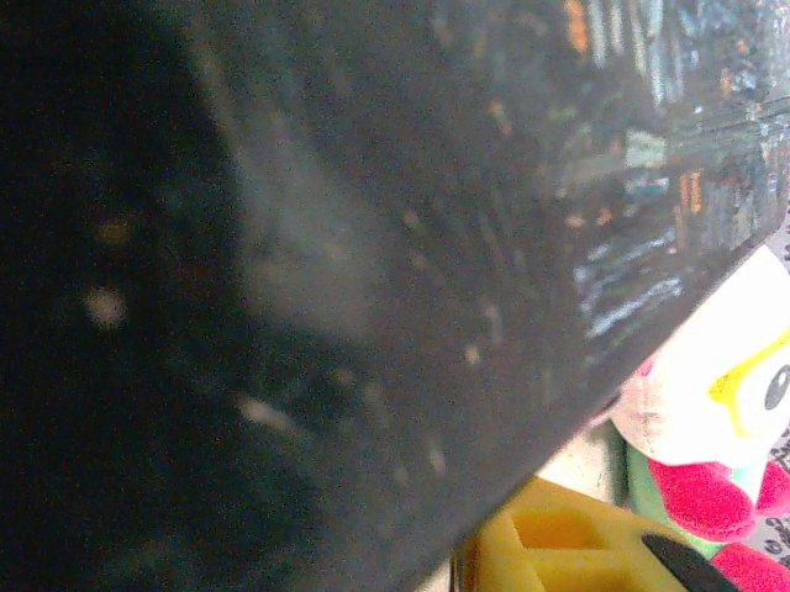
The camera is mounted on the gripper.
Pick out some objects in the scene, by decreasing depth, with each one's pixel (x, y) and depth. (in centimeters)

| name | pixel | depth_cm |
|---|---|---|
| white plush toy | [700, 421] | 19.0 |
| black plastic object | [691, 569] | 5.4 |

